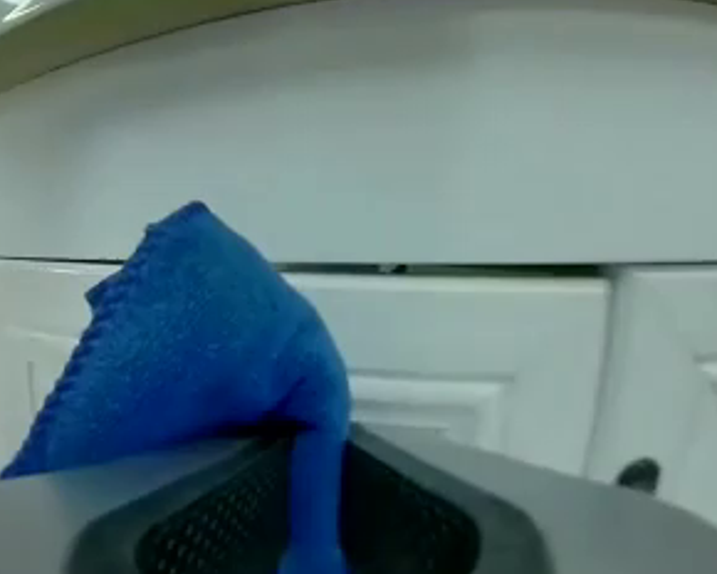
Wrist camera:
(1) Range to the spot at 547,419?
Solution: The spot at 547,419 sits about 10.8 centimetres away.
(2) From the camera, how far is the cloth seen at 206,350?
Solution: Looks like 9.4 centimetres.
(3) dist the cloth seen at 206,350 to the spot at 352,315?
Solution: They're about 4.3 centimetres apart.
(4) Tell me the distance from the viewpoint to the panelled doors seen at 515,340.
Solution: Roughly 10.7 centimetres from the viewpoint.
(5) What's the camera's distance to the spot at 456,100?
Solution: Close to 10.0 centimetres.
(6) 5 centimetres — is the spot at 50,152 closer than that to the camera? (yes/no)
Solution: No.
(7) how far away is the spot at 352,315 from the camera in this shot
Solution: Roughly 11.2 centimetres.
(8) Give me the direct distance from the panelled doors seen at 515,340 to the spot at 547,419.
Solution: Best guess: 2.8 centimetres.
